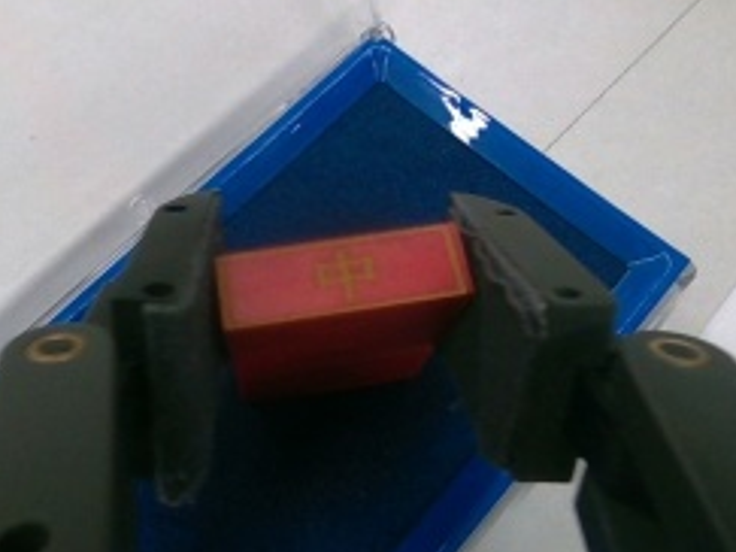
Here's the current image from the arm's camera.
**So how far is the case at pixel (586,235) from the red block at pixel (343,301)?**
80 mm

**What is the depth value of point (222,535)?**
110 mm

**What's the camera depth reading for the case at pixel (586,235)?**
141 mm

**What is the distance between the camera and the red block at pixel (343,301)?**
77 mm

